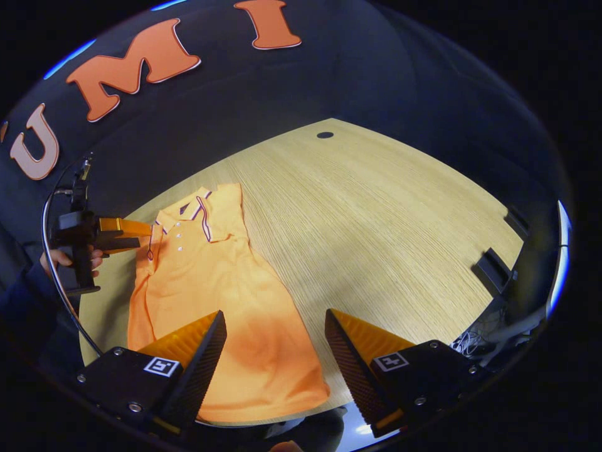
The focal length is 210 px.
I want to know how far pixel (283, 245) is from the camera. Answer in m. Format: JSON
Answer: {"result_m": 0.311}
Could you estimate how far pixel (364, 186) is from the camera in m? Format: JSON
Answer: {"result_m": 0.370}
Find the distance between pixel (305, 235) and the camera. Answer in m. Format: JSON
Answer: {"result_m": 0.318}
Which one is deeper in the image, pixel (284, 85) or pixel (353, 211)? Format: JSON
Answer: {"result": "pixel (284, 85)"}
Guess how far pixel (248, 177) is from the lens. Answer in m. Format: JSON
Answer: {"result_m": 0.478}
